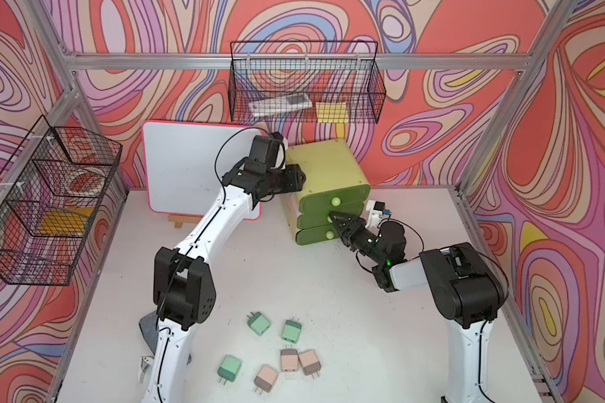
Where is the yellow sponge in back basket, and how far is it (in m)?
(339, 111), 0.927 m
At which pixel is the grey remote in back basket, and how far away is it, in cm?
(280, 104), 90.5 cm
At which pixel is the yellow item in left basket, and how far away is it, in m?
(55, 221), 0.727 m
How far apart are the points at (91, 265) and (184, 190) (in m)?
0.361
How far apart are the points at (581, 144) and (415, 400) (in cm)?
67.5
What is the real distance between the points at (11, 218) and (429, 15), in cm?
102.8
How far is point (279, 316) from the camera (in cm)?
92.5
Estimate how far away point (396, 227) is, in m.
0.840
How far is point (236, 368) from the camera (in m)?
0.831
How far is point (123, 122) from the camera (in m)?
1.060
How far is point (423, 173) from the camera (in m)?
1.230
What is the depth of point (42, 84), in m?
0.850
